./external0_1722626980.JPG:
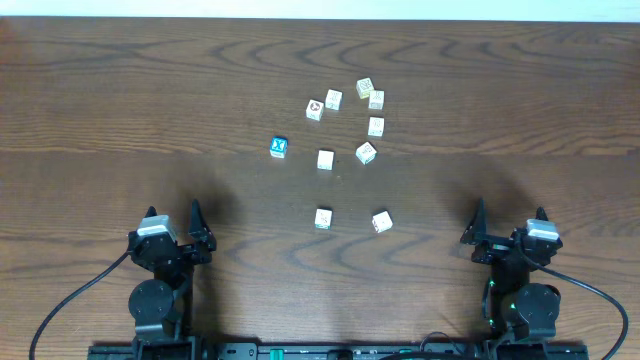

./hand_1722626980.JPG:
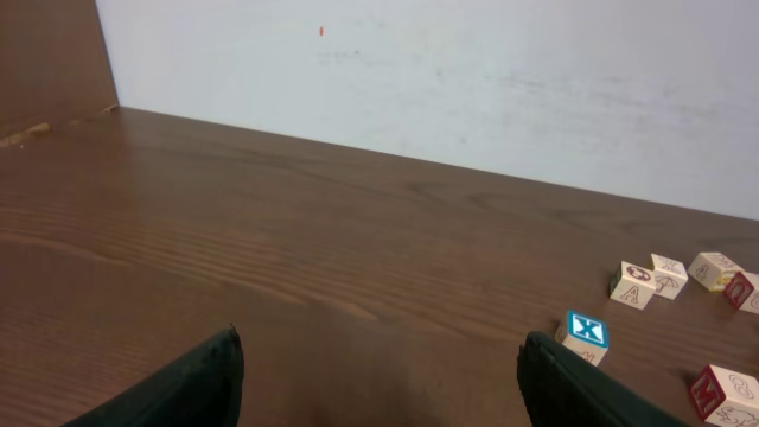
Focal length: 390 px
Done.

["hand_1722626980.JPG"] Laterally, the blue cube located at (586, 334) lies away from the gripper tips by 0.156 meters right.
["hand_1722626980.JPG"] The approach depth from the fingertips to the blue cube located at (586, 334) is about 0.151 meters.
